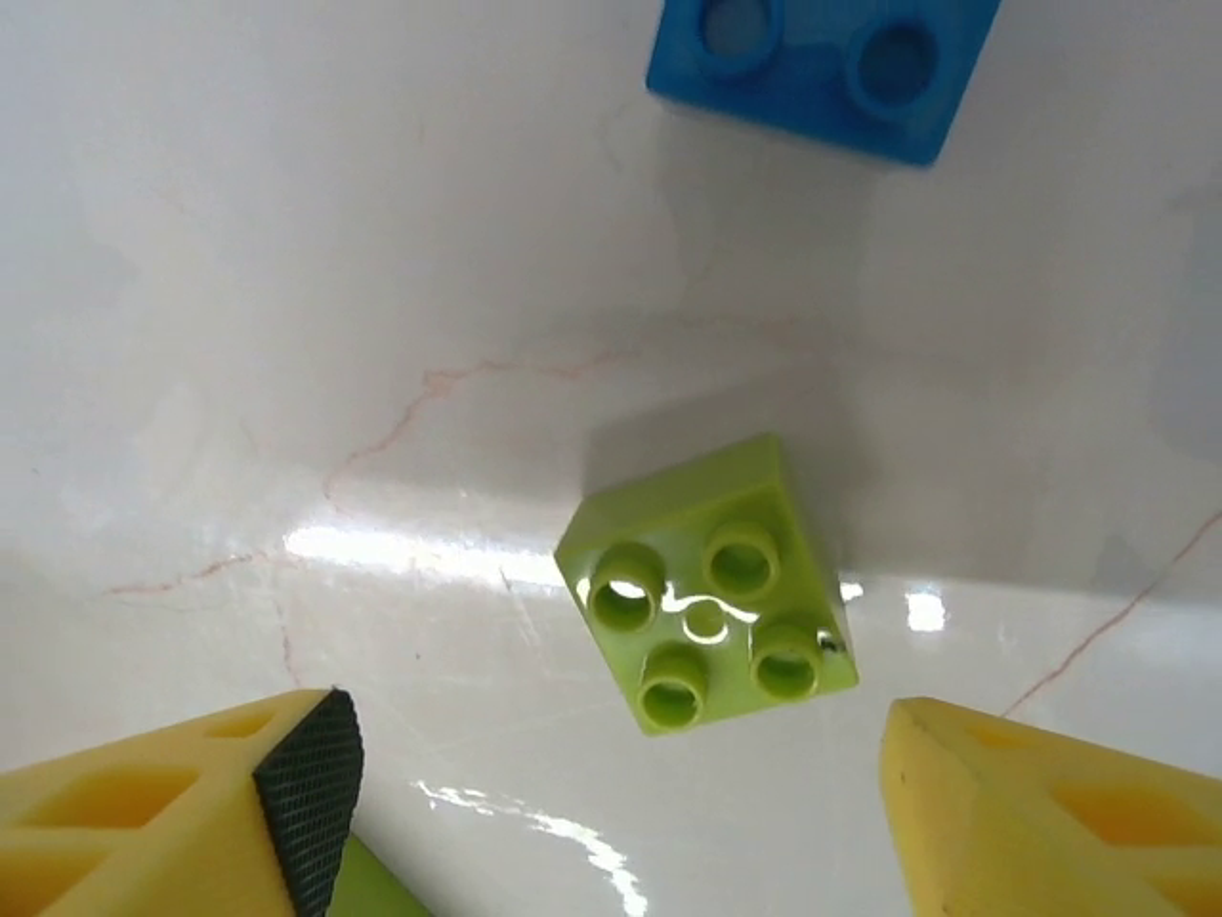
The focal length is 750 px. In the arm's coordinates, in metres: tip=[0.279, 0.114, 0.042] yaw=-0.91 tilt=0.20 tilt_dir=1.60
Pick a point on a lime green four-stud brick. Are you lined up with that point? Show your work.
Lime green four-stud brick: pixel (707, 583)
Spot straight below the gripper: (631, 673)
Gap right in the picture ≈ 0.009 m
Gap up in the picture ≈ 0.015 m
Picture right, in the arm's axes = (cos(yaw), sin(yaw)) = (cos(-0.91), sin(-0.91)) = (0.614, -0.790)
Picture up, in the arm's axes = (-sin(yaw), cos(yaw)) = (0.790, 0.614)
Move = gap right × picture right + gap up × picture up = 0.009 × (0.614, -0.790) + 0.015 × (0.790, 0.614) = (0.017, 0.002) m
Target = tip + move = (0.279, 0.114) + (0.017, 0.002) = (0.296, 0.116) m
Length of the move = √(0.017² + 0.002²) = 0.017 m
Lined up (within 0.02 m)? 0.017 < 0.02, so yes
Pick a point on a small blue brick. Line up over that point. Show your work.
Small blue brick: pixel (825, 67)
Spot straight below the gripper: (631, 673)
Gap right in the picture ≈ 0.018 m
Gap up in the picture ≈ 0.076 m
Picture right, in the arm's axes = (cos(yaw), sin(yaw)) = (cos(-0.91), sin(-0.91)) = (0.614, -0.790)
Picture up, in the arm's axes = (-sin(yaw), cos(yaw)) = (0.790, 0.614)
Move = gap right × picture right + gap up × picture up = 0.018 × (0.614, -0.790) + 0.076 × (0.790, 0.614) = (0.071, 0.032) m
Target = tip + move = (0.279, 0.114) + (0.071, 0.032) = (0.350, 0.146) m
Length of the move = √(0.071² + 0.032²) = 0.078 m
Lined up already (within 0.02 m)? 0.078 ≥ 0.02, so no
